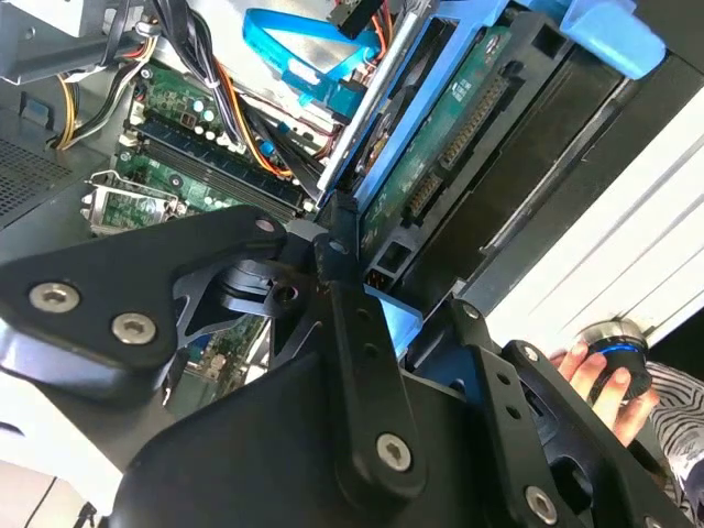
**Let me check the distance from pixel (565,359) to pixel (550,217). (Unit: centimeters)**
Looks like 31.5 centimeters.

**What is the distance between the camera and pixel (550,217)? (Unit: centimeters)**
The depth is 18.9 centimeters.

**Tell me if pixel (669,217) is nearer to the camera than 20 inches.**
yes

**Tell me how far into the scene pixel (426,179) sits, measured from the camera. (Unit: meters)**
Looks like 0.123 meters.

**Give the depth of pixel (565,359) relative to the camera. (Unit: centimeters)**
It's 44.6 centimeters away.

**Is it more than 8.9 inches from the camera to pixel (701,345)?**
yes

